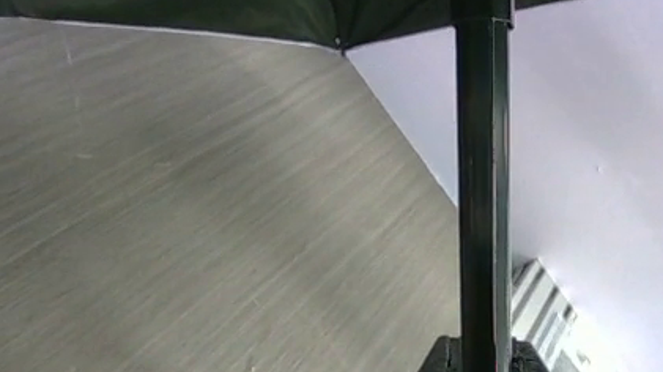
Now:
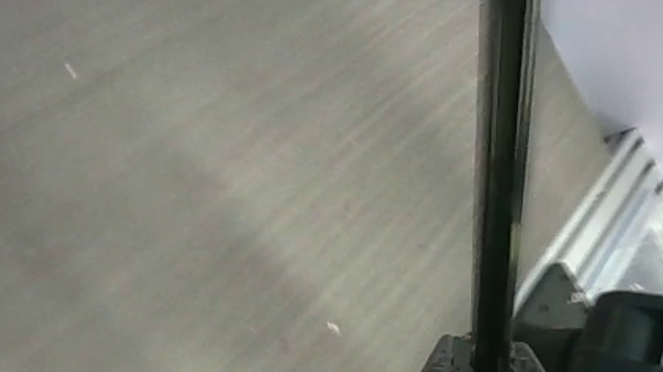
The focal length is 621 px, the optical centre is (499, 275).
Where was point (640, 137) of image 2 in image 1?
[542, 267]
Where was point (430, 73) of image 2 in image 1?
[329, 232]
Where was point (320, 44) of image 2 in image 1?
[221, 218]
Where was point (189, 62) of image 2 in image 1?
[93, 247]
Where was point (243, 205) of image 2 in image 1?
[145, 371]
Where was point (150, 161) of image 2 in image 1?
[51, 340]
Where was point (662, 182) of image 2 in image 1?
[568, 306]
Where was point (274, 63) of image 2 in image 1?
[176, 239]
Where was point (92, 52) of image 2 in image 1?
out of view
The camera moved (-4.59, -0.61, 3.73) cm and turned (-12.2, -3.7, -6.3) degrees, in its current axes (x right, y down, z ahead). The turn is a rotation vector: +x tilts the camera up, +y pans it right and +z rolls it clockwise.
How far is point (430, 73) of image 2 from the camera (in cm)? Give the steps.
Same point in image 1: (329, 232)
Lens distortion: small
Without the rotation = (329, 232) rotated by (12.2, 3.7, 6.3) degrees = (379, 80)
Parallax in x = 379 - 430 = -51 px
Pixels from centre = 379 - 499 = -120 px
Depth = (focal length * move right - pixels from centre * move ahead) / parallax = (621 * (-4.59) - (-120) * 3.73) / (-51) = (-2850.39 - (-447.6)) / (-51) = -2402.79 / (-51) = 47.1 cm
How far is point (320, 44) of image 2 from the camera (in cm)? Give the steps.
Same point in image 1: (221, 218)
Lens distortion: small
Without the rotation = (221, 218) rotated by (12.2, 3.7, 6.3) degrees = (271, 54)
Parallax in x = 271 - 320 = -49 px
Pixels from centre = 271 - 499 = -228 px
Depth = (focal length * move right - pixels from centre * move ahead) / parallax = (621 * (-4.59) - (-228) * 3.73) / (-49) = (-2850.39 - (-850.44)) / (-49) = -1999.95 / (-49) = 40.8 cm
